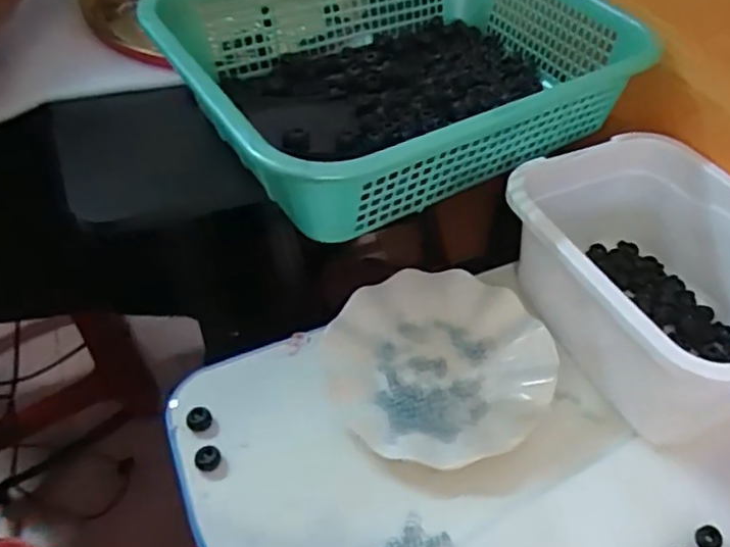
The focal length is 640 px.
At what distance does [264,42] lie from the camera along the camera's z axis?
640mm

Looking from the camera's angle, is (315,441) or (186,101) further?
(186,101)

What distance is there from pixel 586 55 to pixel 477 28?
15.1 centimetres

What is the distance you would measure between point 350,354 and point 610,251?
0.931ft

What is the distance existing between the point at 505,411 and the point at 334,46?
1.361 ft

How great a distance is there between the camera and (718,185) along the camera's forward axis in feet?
1.65

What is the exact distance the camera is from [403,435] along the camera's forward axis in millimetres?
485

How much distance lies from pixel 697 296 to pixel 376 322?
304 millimetres

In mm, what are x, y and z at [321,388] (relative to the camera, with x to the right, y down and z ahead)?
(-32, 90, 521)

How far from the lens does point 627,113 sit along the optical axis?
0.61 m

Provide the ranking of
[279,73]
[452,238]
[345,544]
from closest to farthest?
[345,544]
[279,73]
[452,238]

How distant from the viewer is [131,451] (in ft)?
3.79

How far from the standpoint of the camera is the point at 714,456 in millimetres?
463

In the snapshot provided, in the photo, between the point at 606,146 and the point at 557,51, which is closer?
the point at 606,146

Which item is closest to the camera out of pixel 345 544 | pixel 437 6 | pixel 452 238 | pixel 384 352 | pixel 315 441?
pixel 345 544

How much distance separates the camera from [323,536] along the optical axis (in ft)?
1.47

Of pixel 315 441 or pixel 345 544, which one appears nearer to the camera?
pixel 345 544

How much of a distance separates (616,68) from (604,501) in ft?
1.11

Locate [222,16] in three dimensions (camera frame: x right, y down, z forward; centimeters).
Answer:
(-13.3, -24.5, 62.2)

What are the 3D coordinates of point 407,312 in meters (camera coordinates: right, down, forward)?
(0.040, 0.034, 0.565)

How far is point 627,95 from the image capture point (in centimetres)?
59.2

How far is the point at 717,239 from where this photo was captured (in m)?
0.53

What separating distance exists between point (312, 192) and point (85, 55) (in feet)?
1.29
